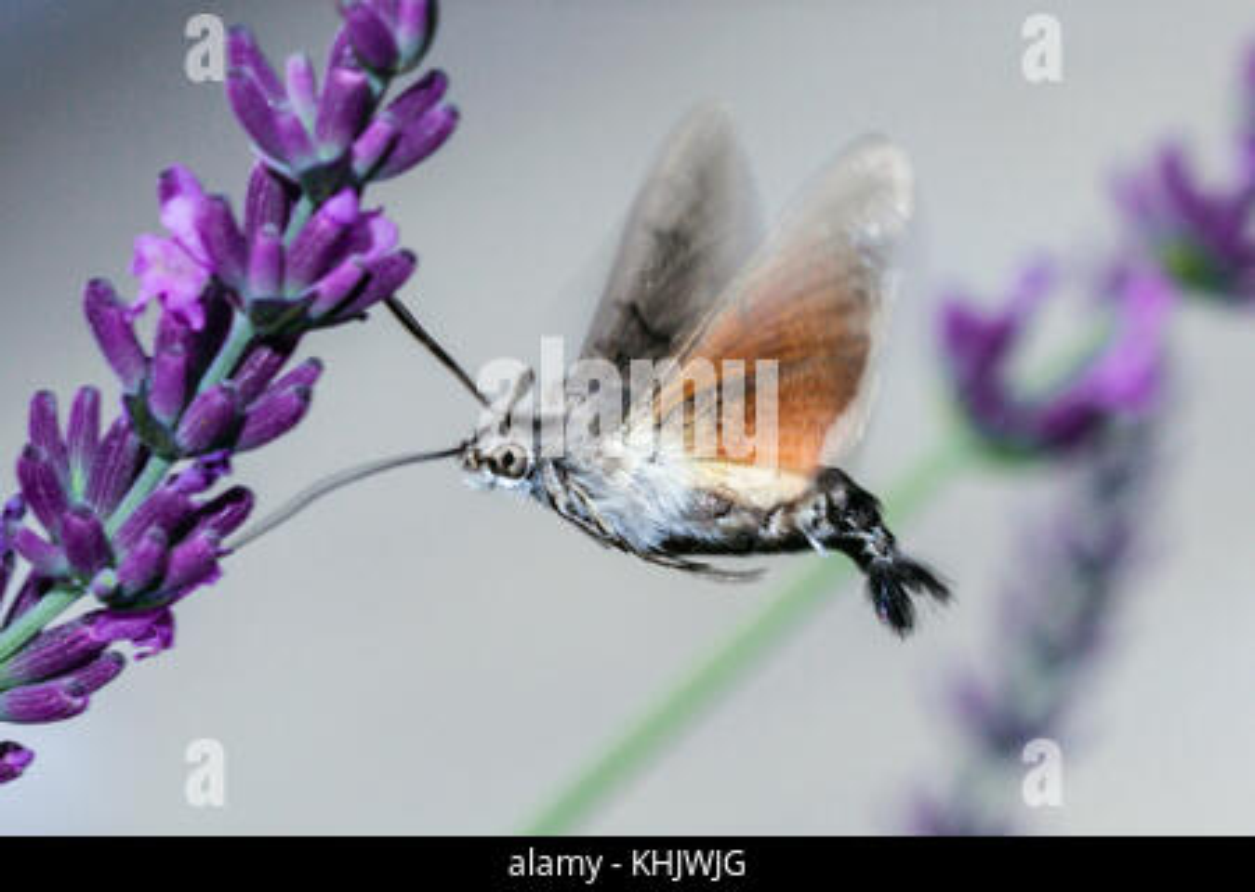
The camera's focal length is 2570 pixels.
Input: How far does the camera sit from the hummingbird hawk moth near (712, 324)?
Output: Relative to the camera, the hummingbird hawk moth near (712, 324) sits at a depth of 13.7 cm.
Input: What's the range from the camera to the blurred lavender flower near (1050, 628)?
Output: Seen from the camera, the blurred lavender flower near (1050, 628) lies at a depth of 22.0 cm.
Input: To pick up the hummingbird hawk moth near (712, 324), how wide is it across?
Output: The real-world width of the hummingbird hawk moth near (712, 324) is close to 3.5 cm.
